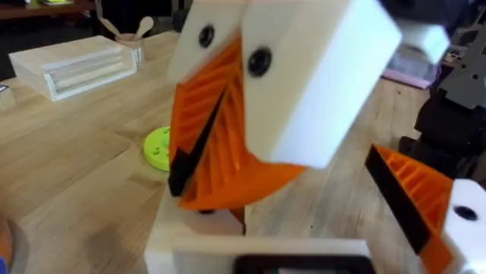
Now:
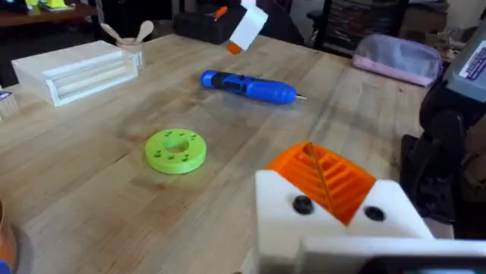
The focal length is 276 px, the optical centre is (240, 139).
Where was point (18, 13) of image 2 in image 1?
[16, 6]
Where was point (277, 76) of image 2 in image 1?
hidden
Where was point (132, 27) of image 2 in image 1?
[131, 22]
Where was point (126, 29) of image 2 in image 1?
[125, 24]
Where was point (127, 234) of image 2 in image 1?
[125, 230]
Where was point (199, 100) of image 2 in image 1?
hidden
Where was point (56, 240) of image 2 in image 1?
[52, 235]
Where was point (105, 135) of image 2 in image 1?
[103, 131]
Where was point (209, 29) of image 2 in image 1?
hidden
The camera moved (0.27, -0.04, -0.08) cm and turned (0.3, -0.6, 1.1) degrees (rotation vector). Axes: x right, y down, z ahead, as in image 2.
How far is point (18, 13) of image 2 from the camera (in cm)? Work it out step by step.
In image 1: (16, 6)
Lens distortion: small
Corrected for the turn = (16, 6) rotated by (-0.3, 0.6, -1.1) degrees = (19, 13)
Shift in x = 19 − 18 = 1 px, too small to triangulate
Depth ≈ 120.5 cm
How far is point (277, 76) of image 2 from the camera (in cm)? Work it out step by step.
In image 1: hidden, so can't triangulate
Depth ≈ 71.0 cm
